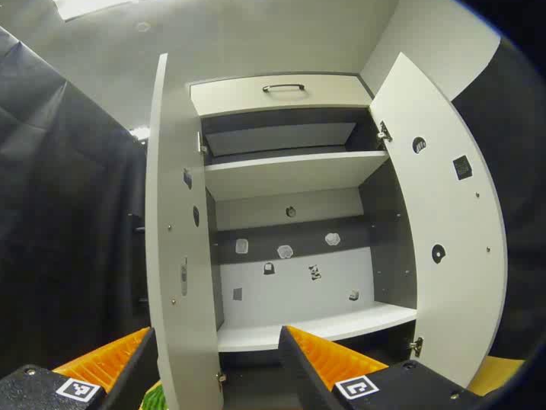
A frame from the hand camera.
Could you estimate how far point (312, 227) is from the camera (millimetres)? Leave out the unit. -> 738
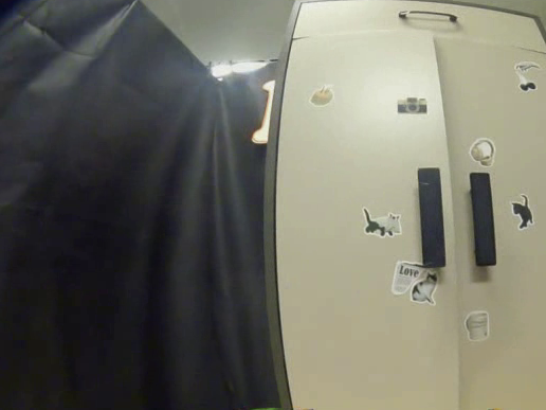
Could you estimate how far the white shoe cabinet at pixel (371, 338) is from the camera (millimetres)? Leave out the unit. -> 372
